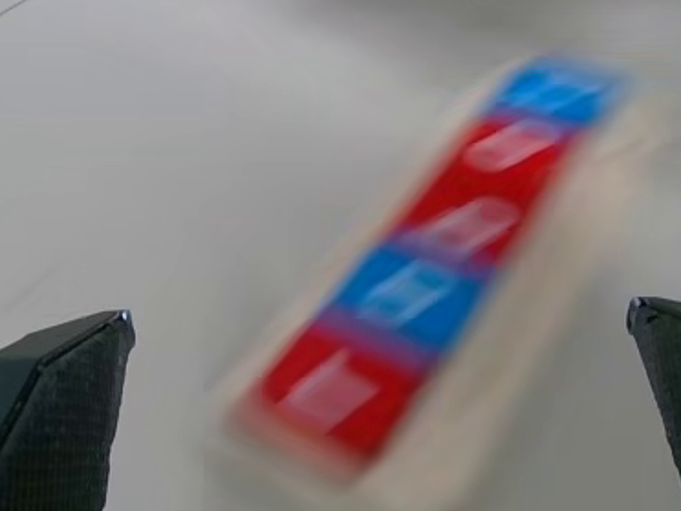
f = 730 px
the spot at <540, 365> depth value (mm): 172
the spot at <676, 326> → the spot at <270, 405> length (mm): 98
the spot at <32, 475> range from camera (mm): 66
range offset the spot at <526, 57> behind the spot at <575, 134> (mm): 36
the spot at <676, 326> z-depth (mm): 91
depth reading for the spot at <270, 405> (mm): 165
